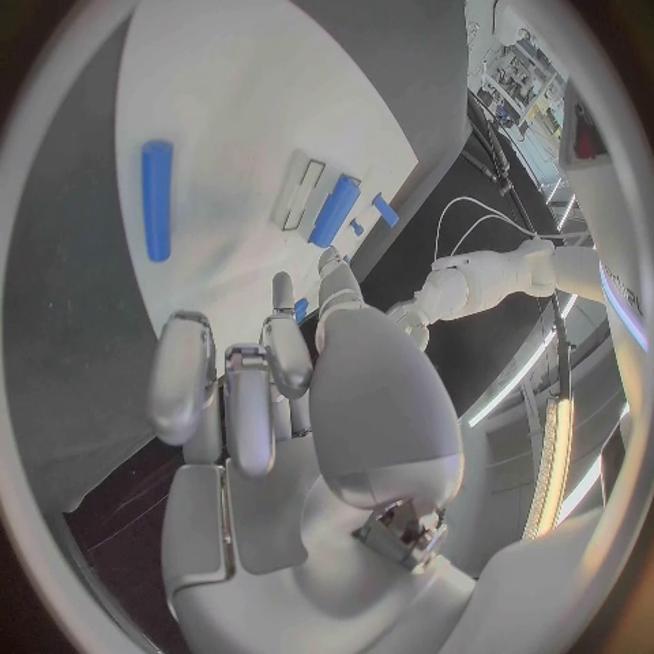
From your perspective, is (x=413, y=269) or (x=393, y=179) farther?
(x=413, y=269)

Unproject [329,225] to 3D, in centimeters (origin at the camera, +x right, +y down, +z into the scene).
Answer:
(0.8, -7.8, 16.8)

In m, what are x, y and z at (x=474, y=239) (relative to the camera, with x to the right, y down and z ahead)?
(0.621, -0.282, 0.559)

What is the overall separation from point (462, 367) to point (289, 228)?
109.4 cm

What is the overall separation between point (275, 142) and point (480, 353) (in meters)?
1.136

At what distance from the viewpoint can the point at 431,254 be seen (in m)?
0.660

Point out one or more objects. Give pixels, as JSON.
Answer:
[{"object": "blue cylinder", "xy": [158, 198]}]

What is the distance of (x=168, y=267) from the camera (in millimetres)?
96

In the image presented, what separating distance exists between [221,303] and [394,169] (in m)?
0.280

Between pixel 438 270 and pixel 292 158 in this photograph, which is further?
pixel 438 270

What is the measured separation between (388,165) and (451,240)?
58.1 centimetres

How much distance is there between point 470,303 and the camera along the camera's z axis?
0.318 metres

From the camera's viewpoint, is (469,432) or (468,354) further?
(469,432)

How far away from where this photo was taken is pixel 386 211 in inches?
9.29

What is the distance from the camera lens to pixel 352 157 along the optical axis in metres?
0.153

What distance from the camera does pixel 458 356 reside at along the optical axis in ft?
2.730

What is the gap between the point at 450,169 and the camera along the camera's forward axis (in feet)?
1.629

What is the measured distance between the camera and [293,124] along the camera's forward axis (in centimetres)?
9.1
